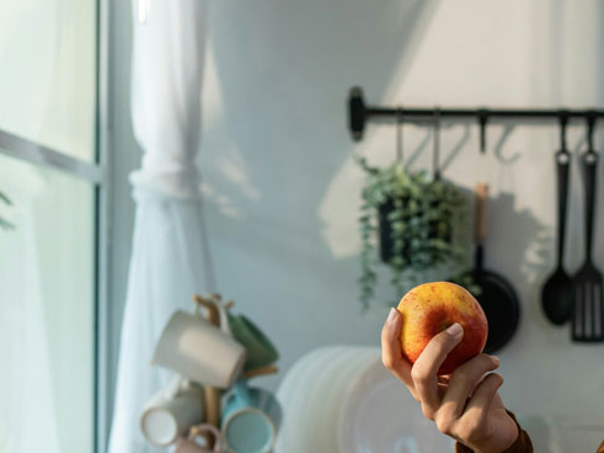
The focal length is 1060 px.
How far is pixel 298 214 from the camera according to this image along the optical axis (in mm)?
2306

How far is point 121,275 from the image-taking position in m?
2.30

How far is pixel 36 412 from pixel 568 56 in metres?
1.30

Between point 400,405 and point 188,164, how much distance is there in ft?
2.09

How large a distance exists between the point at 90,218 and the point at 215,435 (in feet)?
2.13

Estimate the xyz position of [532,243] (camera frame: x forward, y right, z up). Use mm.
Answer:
(2249, 494, -35)

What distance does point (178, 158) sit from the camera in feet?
6.96

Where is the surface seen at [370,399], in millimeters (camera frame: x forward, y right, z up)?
(1904, 125, -313)

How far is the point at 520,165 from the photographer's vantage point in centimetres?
226

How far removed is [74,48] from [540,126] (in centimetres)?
96

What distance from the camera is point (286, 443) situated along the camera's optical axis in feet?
6.33

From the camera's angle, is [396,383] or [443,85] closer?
[396,383]

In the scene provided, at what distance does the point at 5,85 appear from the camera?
178 cm

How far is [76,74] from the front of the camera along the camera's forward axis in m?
2.18

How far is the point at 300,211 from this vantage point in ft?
7.56

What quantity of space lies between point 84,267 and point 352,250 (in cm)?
55

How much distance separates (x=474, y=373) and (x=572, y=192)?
143 centimetres

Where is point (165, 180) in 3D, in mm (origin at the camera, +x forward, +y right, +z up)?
(2105, -261, 86)

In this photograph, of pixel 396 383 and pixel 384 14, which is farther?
pixel 384 14

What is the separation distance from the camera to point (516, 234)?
7.40ft
